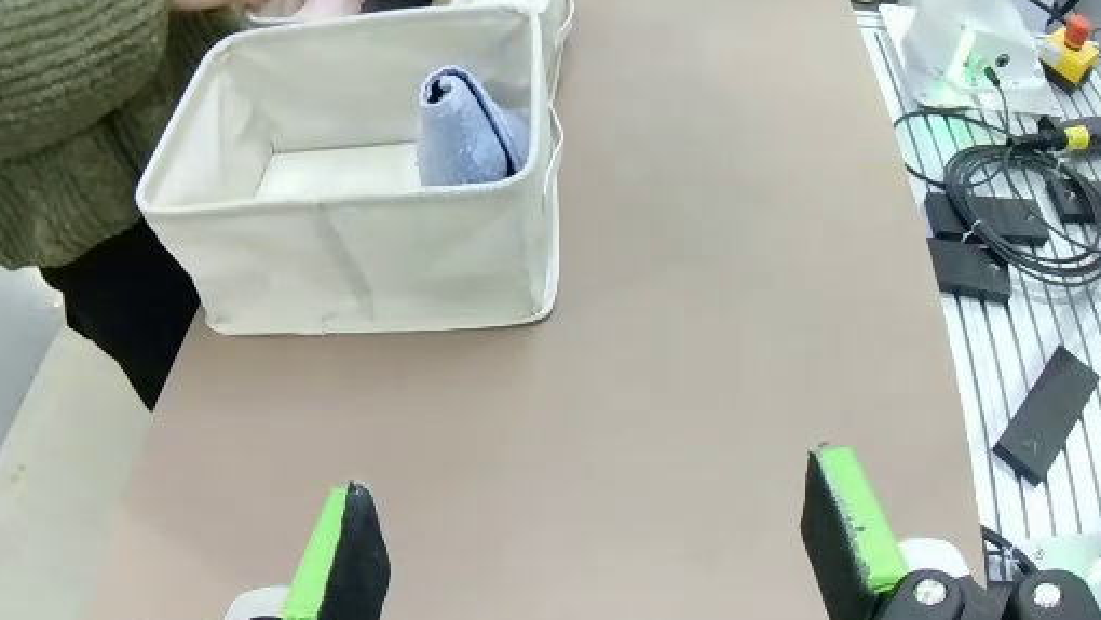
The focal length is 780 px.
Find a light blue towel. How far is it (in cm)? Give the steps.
Pixel: (471, 141)
Edge pixels: (472, 78), (472, 182)
Size in pixels = 182 - 78 = 104 px
Actual size ≈ 6.6 cm
Depth = focal length × actual size / size in pixels = 780 × 6.6 / 104 = 49.5 cm
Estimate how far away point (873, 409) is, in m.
0.503
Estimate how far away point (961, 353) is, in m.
0.683
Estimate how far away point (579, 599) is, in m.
0.444
